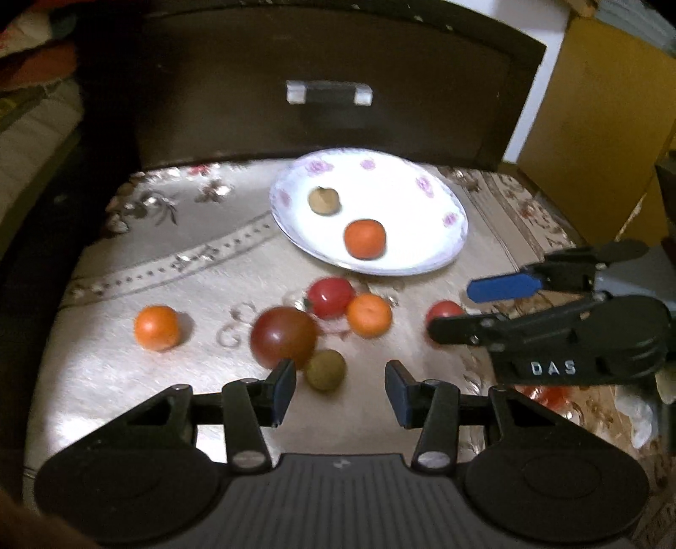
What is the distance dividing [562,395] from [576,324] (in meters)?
0.134

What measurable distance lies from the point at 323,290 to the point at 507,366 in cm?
12.6

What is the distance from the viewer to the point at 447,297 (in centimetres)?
25.2

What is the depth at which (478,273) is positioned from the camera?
0.899 feet

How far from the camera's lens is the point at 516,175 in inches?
33.94

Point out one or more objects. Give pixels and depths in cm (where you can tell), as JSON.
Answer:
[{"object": "white floral plate", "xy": [380, 269]}, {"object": "small brown fruit", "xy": [323, 201], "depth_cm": 26.8}, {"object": "metal handle", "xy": [328, 93], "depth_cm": 27.6}, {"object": "small green fruit", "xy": [325, 370], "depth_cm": 18.0}, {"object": "yellow box", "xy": [599, 126]}, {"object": "dark tomato", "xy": [283, 338], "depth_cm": 17.4}]

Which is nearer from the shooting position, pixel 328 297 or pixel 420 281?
pixel 328 297

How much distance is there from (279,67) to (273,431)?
32.3cm

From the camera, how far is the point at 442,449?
63 mm

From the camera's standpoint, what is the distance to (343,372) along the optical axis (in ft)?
0.616

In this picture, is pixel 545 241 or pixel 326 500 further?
pixel 545 241

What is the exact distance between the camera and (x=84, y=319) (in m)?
0.188

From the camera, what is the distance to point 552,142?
685 mm

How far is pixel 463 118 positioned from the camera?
1.103 ft

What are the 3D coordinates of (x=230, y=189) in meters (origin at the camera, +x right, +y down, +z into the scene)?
(-0.115, -0.108, 0.305)

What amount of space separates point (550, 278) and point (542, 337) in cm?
7.0

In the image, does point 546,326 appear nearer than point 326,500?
No

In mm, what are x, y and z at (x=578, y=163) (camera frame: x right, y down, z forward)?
(643, -348, 615)
